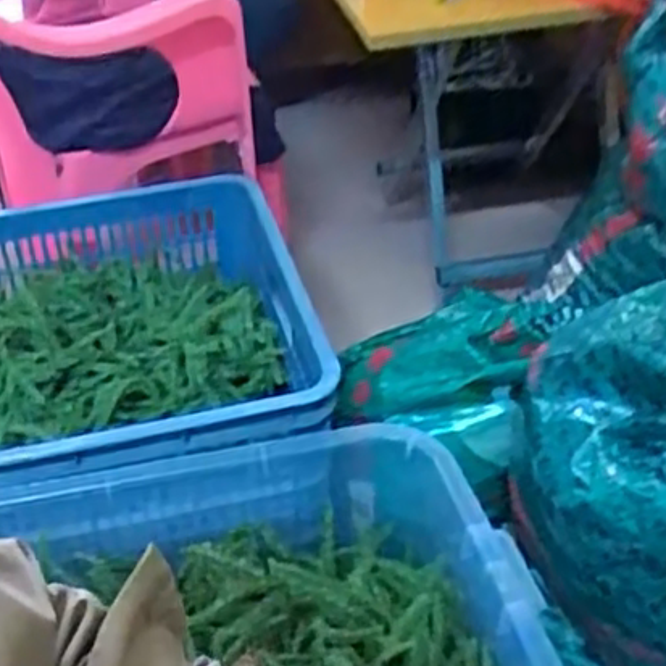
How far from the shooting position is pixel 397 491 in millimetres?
935

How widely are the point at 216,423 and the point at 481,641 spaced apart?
0.918 ft

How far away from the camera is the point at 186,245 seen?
43.83 inches

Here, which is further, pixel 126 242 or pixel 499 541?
pixel 126 242

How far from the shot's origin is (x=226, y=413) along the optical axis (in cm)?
79.6

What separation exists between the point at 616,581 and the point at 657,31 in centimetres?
42.9

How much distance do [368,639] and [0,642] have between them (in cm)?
48.7

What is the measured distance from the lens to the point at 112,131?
1.180 metres

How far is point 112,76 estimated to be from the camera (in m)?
1.141

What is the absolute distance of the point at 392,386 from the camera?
92.4cm

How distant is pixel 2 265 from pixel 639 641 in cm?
83.0

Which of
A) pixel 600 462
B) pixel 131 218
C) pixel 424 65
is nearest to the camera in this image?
pixel 600 462

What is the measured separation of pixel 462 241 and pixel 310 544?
75.4cm

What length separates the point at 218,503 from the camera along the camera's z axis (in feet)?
2.855

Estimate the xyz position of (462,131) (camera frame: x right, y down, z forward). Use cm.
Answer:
(19.1, -30.6, 146.4)

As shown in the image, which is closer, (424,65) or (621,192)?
(621,192)

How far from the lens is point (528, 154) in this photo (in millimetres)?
1480

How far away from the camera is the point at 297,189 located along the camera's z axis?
4.909ft

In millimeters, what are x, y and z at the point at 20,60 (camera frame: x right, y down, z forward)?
(-407, -355, 1170)

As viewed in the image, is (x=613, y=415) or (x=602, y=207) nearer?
(x=613, y=415)

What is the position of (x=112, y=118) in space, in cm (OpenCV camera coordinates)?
(-28.3, -27.4, 116.1)

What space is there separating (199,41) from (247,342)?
1.096 feet

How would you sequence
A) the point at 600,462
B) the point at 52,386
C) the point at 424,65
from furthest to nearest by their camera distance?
the point at 424,65 → the point at 52,386 → the point at 600,462
